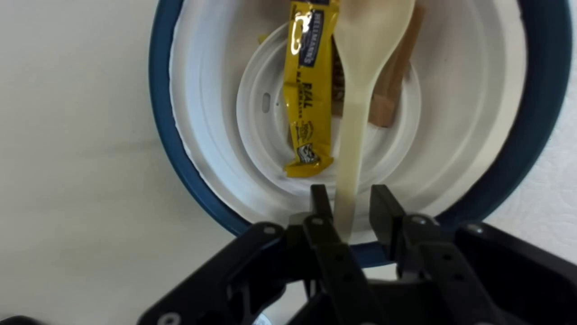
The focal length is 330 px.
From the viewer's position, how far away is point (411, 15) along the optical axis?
0.457ft

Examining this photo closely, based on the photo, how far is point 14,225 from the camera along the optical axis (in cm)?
26.0

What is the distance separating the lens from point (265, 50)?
169mm

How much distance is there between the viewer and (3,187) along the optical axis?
24.5 cm

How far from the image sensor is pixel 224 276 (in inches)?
3.77

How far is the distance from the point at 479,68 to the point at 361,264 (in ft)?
0.369

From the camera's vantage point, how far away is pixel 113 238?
0.849ft

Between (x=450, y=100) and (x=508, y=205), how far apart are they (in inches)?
4.14

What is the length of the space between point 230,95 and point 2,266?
265 mm

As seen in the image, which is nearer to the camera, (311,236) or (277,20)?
(311,236)

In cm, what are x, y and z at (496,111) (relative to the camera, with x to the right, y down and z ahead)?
(9.2, -2.4, 14.8)

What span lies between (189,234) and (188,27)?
0.536 feet

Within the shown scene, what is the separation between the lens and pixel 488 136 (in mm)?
153

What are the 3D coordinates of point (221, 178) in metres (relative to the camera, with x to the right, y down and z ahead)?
(-0.036, 0.007, 0.172)

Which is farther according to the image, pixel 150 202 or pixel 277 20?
pixel 150 202

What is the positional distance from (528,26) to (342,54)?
7.4 cm

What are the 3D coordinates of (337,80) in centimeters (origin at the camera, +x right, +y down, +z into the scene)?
(2.3, -4.1, 16.3)

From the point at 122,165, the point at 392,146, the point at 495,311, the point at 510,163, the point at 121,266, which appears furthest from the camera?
the point at 121,266

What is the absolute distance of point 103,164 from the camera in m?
0.232

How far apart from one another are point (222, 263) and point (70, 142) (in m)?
0.187

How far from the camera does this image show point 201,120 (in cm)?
16.2

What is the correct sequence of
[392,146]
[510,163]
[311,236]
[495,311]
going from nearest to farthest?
[495,311] < [311,236] < [510,163] < [392,146]
